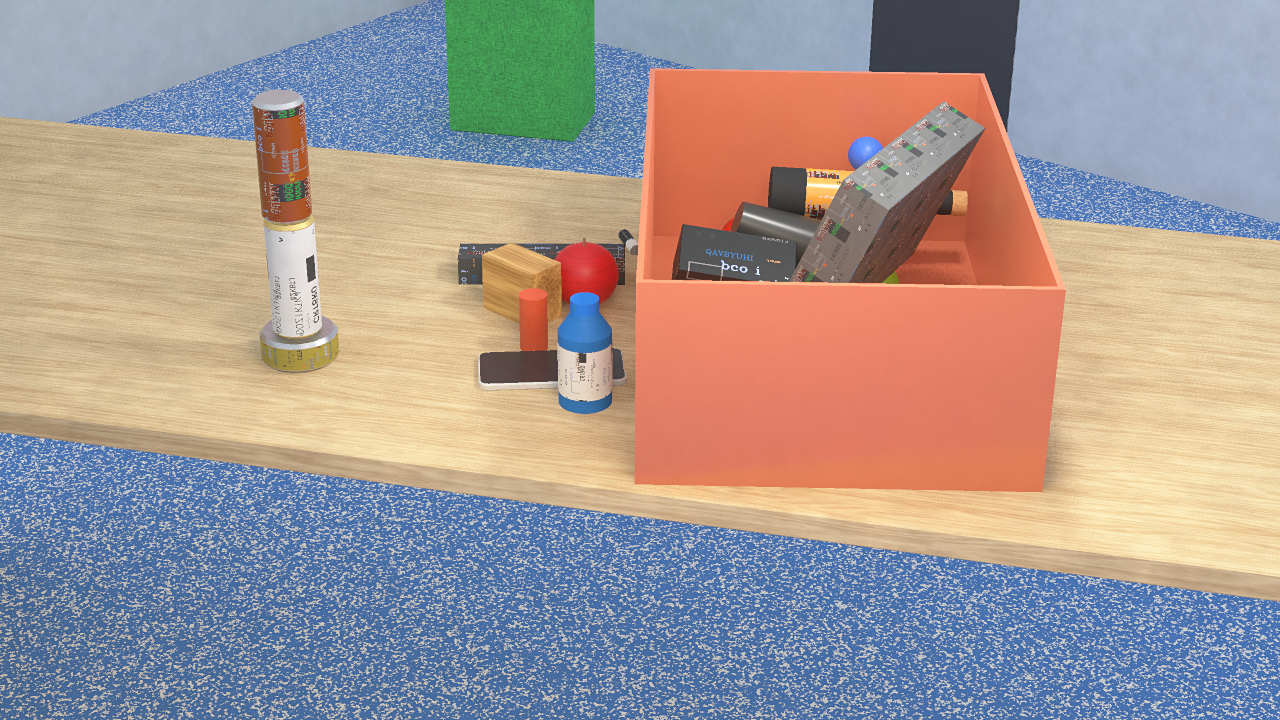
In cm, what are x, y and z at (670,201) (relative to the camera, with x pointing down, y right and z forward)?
(-19.6, 3.8, 246.5)

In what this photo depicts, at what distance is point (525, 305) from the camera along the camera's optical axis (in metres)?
2.184

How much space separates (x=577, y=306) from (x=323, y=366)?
0.313 metres

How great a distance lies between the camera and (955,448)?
1.935 m

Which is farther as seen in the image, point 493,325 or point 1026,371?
point 493,325

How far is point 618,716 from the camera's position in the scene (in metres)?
2.866

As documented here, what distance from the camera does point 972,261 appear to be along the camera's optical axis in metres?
2.409

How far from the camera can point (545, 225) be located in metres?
2.522

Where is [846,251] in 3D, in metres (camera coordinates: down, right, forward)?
(-0.110, 0.210, 2.026)

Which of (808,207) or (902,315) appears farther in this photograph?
(808,207)

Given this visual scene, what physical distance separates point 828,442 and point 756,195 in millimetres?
596

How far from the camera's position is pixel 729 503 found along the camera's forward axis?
193.4cm

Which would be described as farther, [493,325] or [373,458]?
[493,325]

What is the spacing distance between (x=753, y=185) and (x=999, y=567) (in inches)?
40.86

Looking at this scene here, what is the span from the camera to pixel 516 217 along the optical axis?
254.4 centimetres

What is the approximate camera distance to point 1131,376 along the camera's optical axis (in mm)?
2171

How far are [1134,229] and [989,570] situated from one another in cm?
85.2
